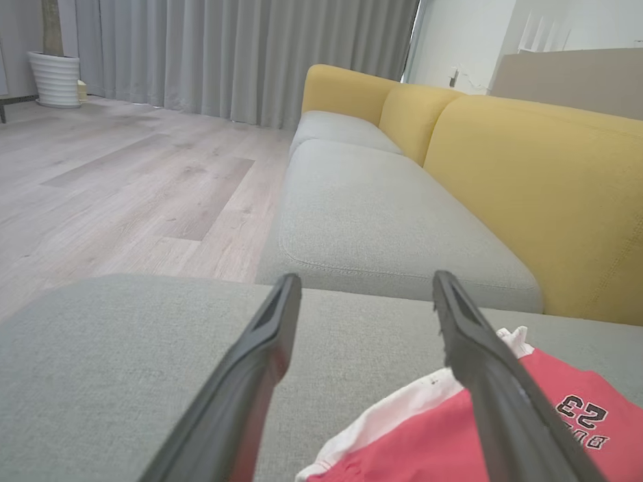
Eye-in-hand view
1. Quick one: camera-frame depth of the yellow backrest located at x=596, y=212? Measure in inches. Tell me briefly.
It's roughly 22.9 in from the lens.
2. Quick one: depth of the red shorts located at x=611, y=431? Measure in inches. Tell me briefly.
It's roughly 9.3 in from the lens.
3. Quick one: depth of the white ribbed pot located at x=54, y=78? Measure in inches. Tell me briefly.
It's roughly 106.5 in from the lens.
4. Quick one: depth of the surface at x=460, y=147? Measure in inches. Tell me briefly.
It's roughly 47.9 in from the lens.
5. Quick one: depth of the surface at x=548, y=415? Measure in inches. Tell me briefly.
It's roughly 2.2 in from the lens.
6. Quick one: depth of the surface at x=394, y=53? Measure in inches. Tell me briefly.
It's roughly 133.1 in from the lens.
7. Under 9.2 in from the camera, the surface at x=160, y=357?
No
